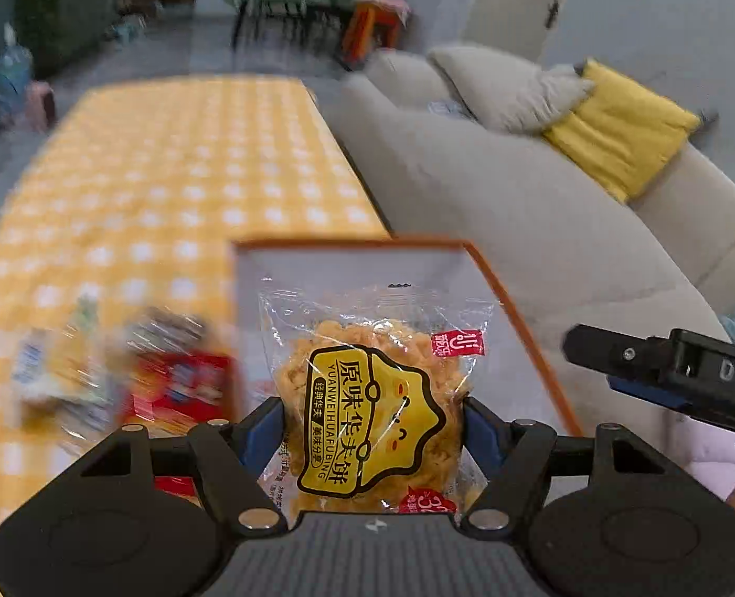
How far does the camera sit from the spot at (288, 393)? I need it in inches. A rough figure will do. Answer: 5 inches
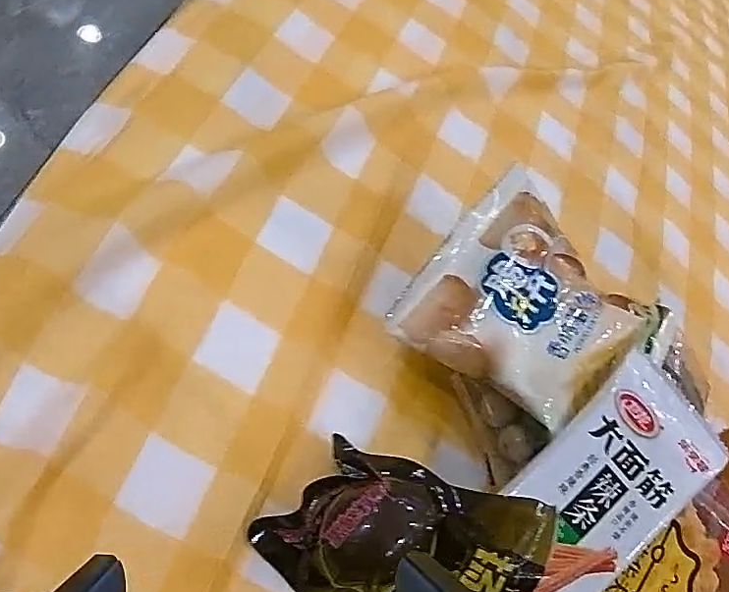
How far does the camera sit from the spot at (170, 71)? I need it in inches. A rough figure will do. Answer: 13 inches
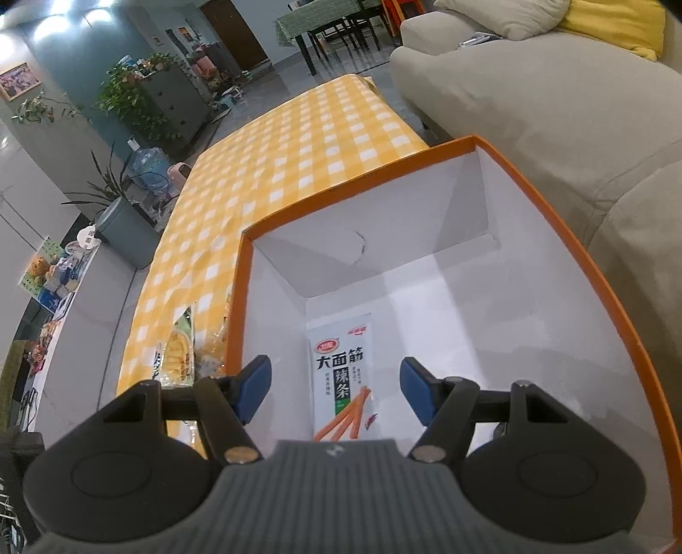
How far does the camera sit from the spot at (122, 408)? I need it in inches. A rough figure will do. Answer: 3 inches
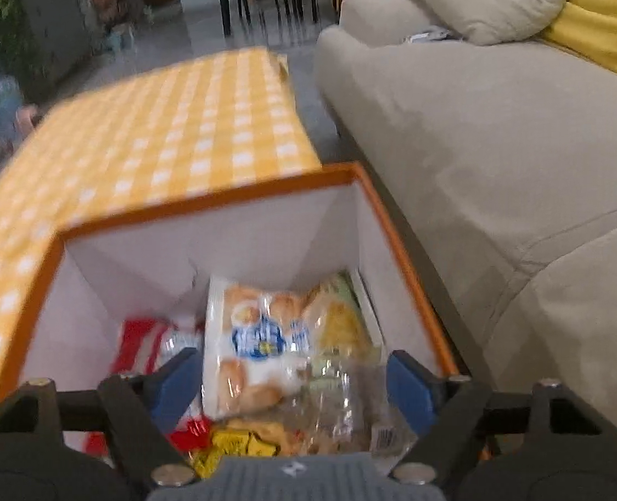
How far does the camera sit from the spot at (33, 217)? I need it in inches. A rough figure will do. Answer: 19 inches
